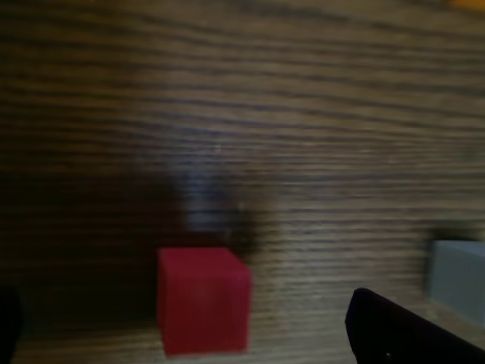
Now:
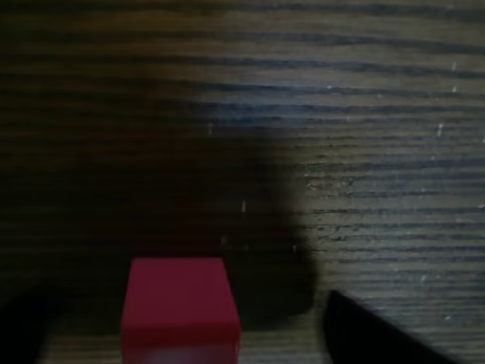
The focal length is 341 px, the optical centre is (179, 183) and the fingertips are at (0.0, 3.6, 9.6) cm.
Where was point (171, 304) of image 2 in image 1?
[199, 265]
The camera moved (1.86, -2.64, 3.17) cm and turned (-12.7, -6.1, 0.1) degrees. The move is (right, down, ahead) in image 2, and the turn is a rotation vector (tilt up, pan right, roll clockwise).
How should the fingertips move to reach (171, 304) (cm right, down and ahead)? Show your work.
Match in image 1: (199, 265)
Lens distortion: small
With the camera's turn undone = (199, 265) rotated by (12.7, 6.1, -0.1) degrees = (235, 188)
Disparity in y = 188 − 304 = -116 px
Pixels from centre = 188 − 183 = 5 px
Depth = (focal length × move down − pixels from centre × move ahead) / disparity = (341 × (-2.64) − 5 × 3.17) / (-116) = (-900.24 − 15.85) / (-116) = -916.09 / (-116) = 7.9 cm
Right of the camera = (x − centre x) × depth / focal length = (171 − 179) × 7.9 / 341 = -0.2 cm
Down from the camera = (y − centre y) × depth / focal length = (304 − 183) × 7.9 / 341 = 2.8 cm
Offset = (right, down, depth) − fingertips = (-0.2, 2.8, 7.9) − (0.0, 3.6, 9.6) = (-0.2, -0.8, -1.7) cm
Between the fingers? maybe
